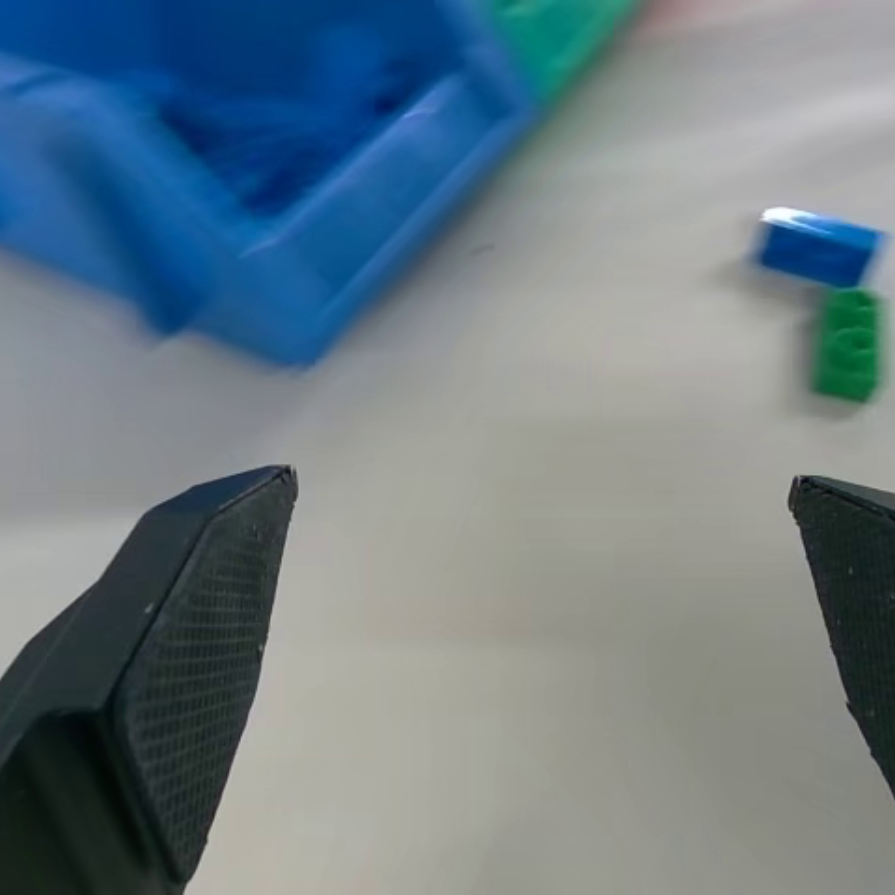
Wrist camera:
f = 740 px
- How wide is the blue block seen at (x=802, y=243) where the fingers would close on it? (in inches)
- Approx. 0.7 inches.
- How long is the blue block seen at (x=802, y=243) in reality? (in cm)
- Approx. 3.1 centimeters.
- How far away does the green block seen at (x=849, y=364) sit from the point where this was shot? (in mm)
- Approx. 187 millimeters.
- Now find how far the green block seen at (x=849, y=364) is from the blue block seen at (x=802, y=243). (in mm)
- Approx. 47 millimeters.
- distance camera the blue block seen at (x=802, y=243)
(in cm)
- Approx. 21.4 centimeters.
